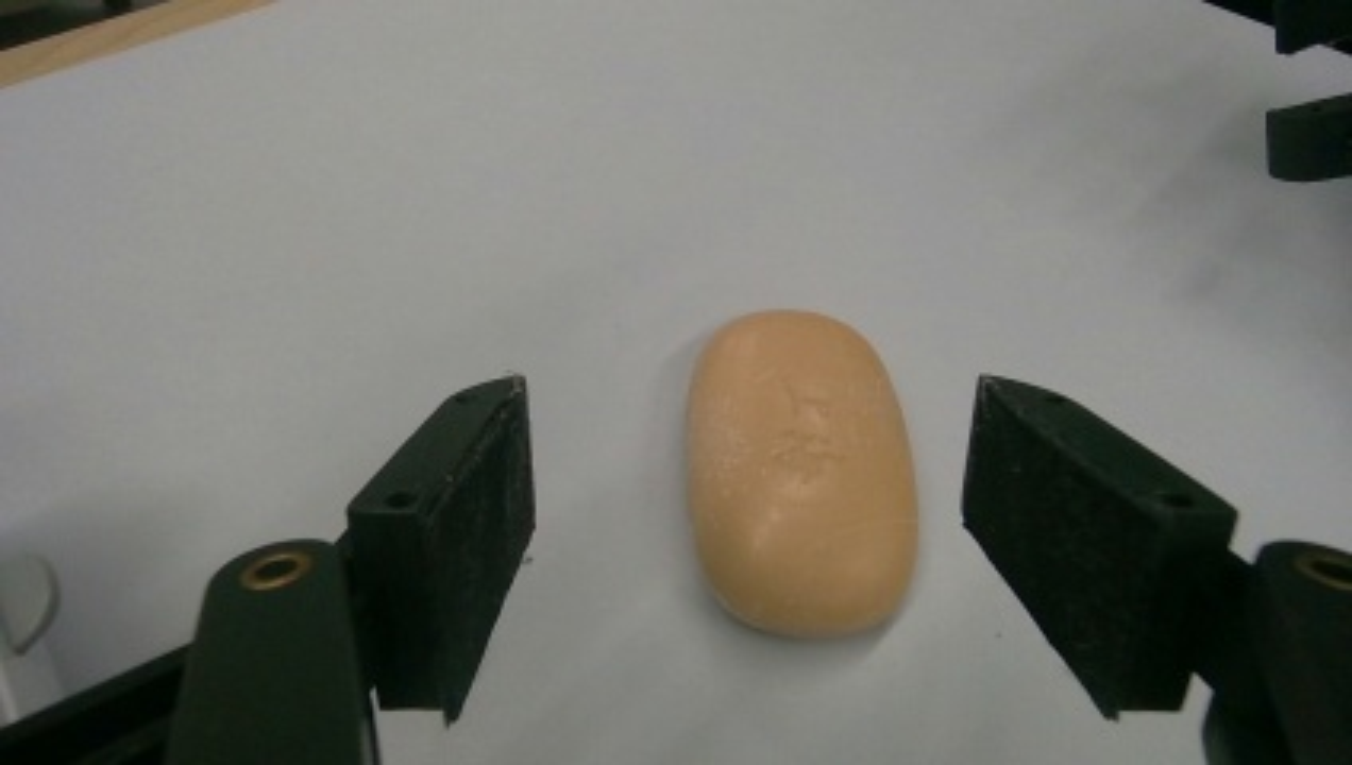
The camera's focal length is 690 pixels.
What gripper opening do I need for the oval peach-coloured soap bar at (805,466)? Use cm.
5.5 centimetres.
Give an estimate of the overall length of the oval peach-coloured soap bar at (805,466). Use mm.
87 millimetres.
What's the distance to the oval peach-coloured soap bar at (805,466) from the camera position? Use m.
0.165 metres.
